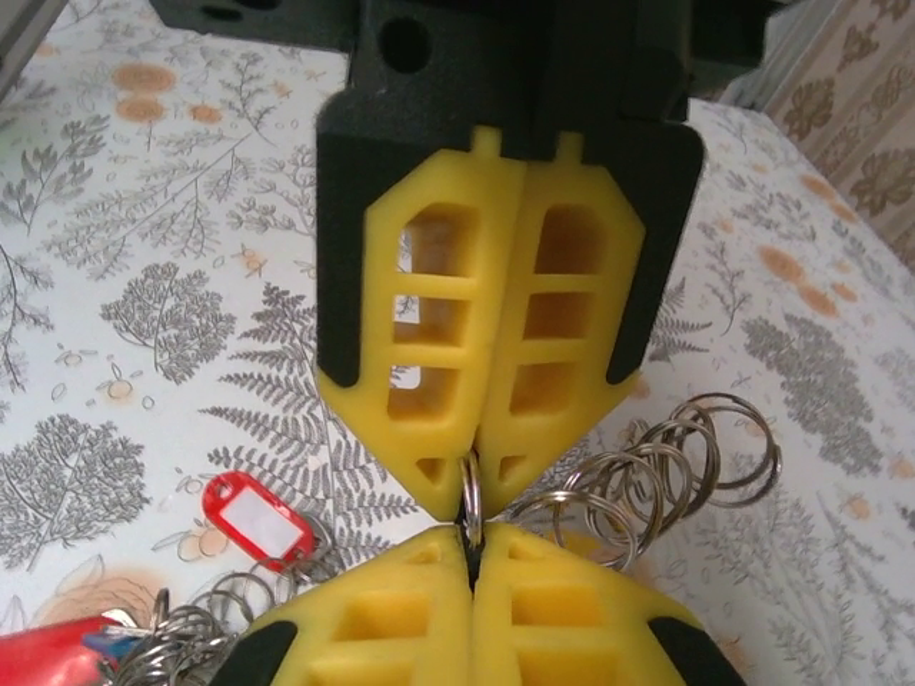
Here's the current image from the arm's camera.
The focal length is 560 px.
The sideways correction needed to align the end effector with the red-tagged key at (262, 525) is 0.077m left.
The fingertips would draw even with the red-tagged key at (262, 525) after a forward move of 0.096m.
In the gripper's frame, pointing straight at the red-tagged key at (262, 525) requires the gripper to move down.
